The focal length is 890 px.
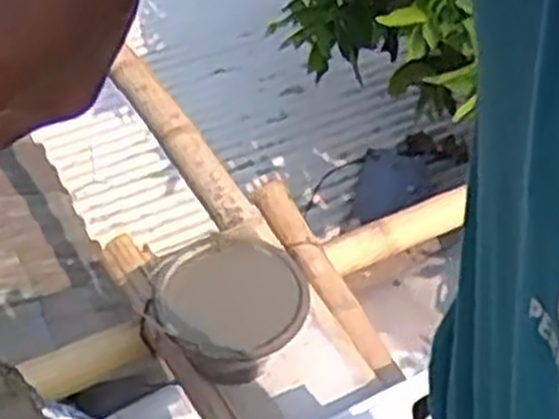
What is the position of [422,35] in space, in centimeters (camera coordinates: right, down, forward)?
(35.4, -42.7, 221.8)

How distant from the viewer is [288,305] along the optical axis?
1409 mm

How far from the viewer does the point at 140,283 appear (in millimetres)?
1598

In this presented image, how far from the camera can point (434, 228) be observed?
185.1cm

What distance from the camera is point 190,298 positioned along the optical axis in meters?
1.418

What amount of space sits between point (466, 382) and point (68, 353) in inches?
49.37

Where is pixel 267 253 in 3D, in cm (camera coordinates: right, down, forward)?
(-2.0, 7.5, 151.1)

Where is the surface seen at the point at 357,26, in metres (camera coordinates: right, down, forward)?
(0.254, -0.584, 2.906)

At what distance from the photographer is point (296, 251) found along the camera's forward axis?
1737 mm

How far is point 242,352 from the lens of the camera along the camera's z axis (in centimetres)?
137.4

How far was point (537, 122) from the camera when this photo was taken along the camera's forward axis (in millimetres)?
281

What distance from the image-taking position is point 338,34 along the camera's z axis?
9.499ft

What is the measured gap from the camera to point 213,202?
1792 millimetres
